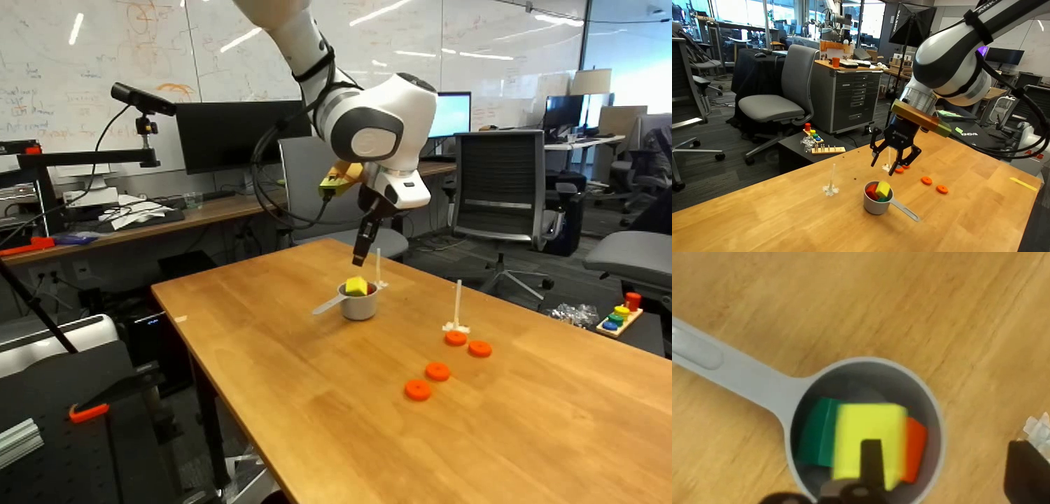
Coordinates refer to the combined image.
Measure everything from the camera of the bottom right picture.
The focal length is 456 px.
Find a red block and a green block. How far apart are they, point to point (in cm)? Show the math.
Red block: at (915, 450), depth ≈ 25.4 cm
Green block: at (816, 434), depth ≈ 25.2 cm
Offset across the image ≈ 5.6 cm
Depth offset = 25.4 − 25.2 = 0.2 cm
Straight-line distance = √(offset across the image² + depth offset²) = √(5.6² + 0.2²) = 5.6 cm
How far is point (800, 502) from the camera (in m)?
0.12
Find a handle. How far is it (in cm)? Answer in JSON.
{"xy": [737, 370], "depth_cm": 21.7}
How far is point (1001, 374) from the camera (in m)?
0.32
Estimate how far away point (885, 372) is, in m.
0.25
